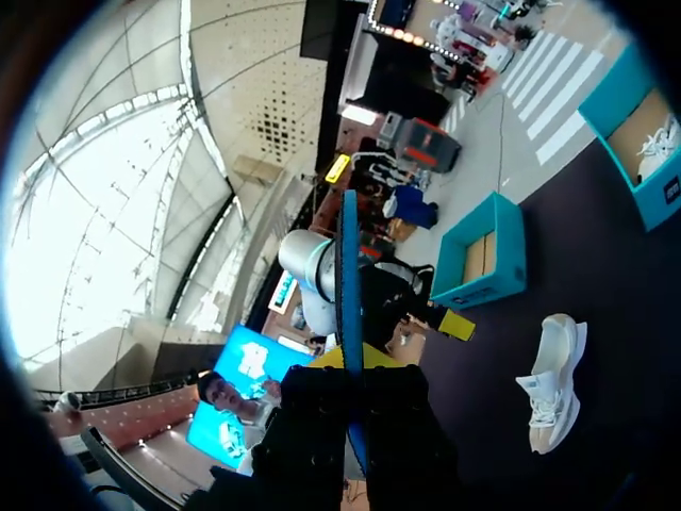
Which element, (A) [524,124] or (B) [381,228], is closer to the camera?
(A) [524,124]

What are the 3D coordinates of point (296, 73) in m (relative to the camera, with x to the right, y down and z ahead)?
(-1.464, -4.675, 3.970)

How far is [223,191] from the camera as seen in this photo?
5149 millimetres

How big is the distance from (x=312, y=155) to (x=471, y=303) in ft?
21.087

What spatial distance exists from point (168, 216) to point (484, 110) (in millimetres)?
6491

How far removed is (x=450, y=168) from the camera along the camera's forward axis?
12.318ft

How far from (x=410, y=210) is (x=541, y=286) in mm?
3345

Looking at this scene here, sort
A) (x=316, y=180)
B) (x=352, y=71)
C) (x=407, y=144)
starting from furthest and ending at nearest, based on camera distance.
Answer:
(x=316, y=180) → (x=352, y=71) → (x=407, y=144)

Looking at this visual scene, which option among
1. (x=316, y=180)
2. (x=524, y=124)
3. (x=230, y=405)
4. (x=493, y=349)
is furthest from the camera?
(x=316, y=180)

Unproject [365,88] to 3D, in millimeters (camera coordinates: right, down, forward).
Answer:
(291, -4905, 4968)

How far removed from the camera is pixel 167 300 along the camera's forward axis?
12.865 feet

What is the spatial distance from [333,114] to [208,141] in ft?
11.761

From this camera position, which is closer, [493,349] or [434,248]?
[493,349]

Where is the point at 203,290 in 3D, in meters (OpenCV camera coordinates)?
(-4.108, 0.762, 5.052)

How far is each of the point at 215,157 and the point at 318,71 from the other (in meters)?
3.416

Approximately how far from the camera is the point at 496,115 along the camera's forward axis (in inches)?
90.54

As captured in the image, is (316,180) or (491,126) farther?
(316,180)

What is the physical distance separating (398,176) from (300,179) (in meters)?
3.098

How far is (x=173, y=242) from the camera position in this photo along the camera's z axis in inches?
152.82

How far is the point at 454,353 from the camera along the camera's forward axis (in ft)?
2.382

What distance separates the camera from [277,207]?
240.84 inches

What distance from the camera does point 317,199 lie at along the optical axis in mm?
7197

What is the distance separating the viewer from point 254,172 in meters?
5.561
